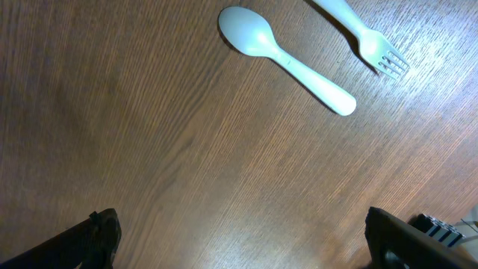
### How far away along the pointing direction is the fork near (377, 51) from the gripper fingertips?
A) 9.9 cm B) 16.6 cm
B)

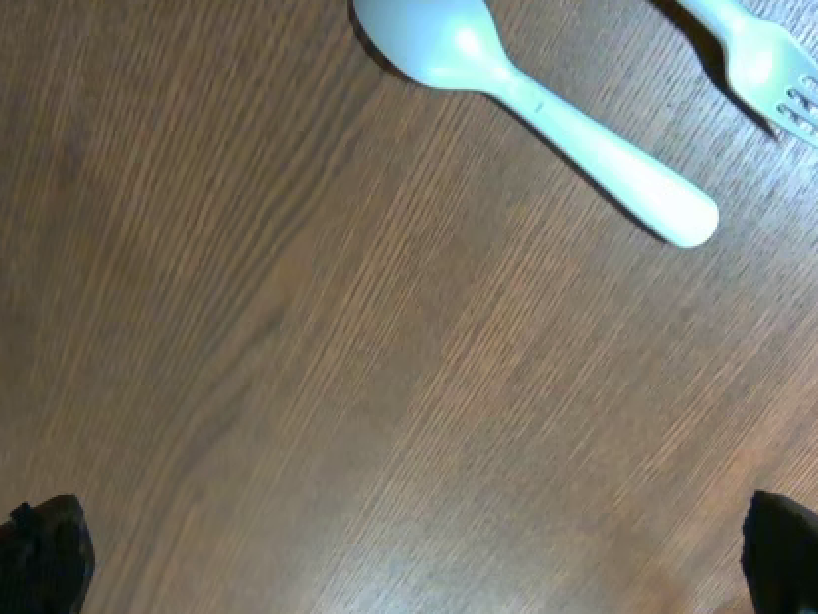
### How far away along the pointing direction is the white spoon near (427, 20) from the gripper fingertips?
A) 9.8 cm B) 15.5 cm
B)

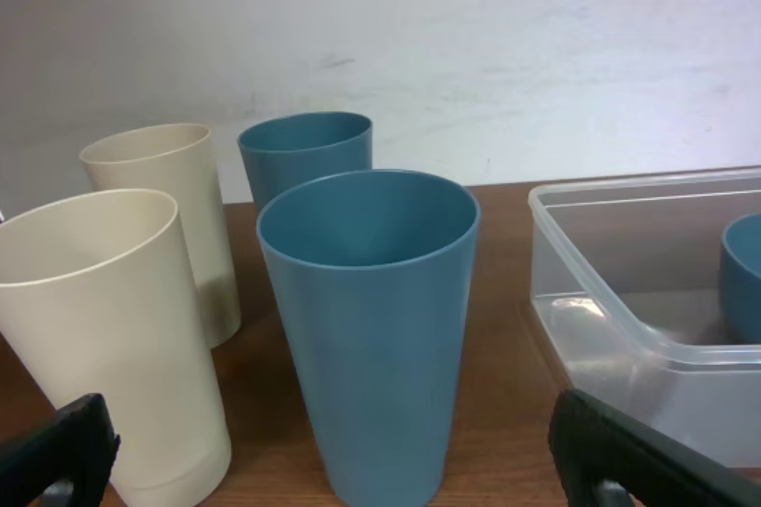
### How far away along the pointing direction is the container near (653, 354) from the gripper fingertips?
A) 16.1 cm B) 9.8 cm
B)

